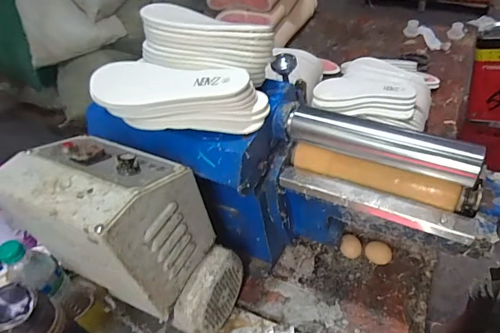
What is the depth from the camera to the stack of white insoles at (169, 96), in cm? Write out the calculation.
Edge pixels: (89, 89), (269, 106)
Physical span across the line of sight ≈ 24.4 cm
Span in the image = √((269 - 89)² + (106 - 89)²) = 181 px
Focal length ≈ 360 px
Depth = focal length · physical span / span in the image = 360 · 24.4 / 181 = 48.5 cm
